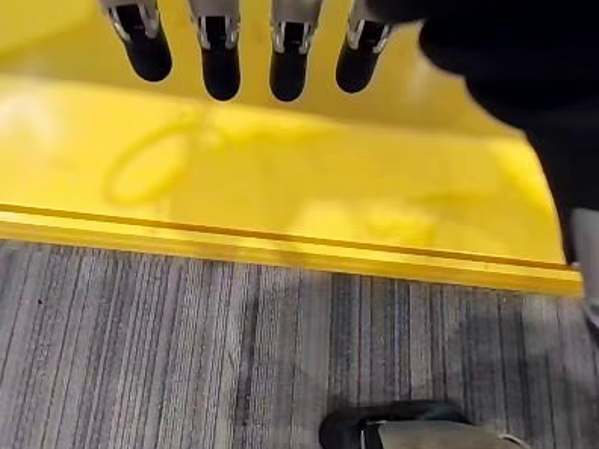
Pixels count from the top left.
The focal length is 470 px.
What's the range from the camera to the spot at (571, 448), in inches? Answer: 23.0
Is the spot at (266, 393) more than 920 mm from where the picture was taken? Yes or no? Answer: No.
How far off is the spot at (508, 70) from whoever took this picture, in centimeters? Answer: 6.9
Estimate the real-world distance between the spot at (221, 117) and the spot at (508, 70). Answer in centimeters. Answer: 39.3
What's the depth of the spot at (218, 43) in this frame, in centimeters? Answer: 14.2
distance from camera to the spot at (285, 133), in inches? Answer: 17.3
